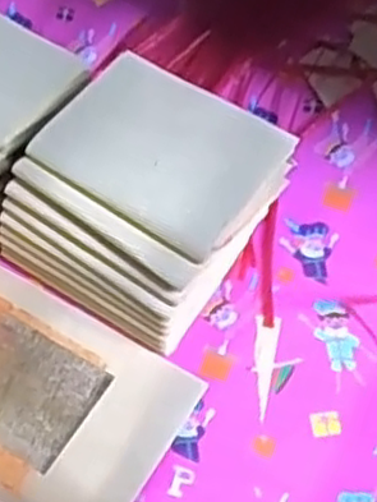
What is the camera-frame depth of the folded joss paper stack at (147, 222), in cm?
65.5
